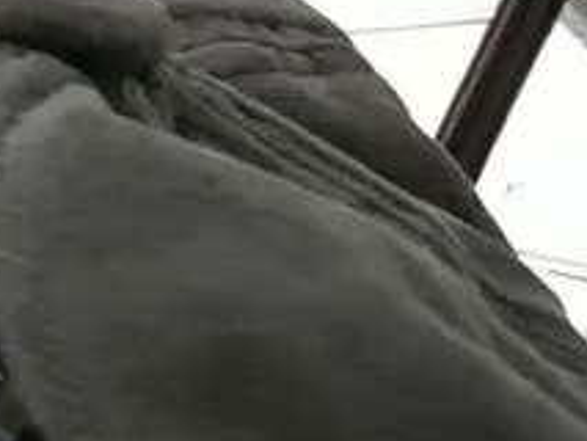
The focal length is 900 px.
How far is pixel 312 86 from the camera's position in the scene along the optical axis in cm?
9.5

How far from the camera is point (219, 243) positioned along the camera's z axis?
6.5 centimetres

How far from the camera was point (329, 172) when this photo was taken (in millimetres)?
91

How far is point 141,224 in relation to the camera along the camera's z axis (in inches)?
2.55

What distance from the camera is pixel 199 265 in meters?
0.064

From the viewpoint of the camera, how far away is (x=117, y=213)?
0.065m

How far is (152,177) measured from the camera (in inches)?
2.61

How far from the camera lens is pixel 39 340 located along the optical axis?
0.063 metres
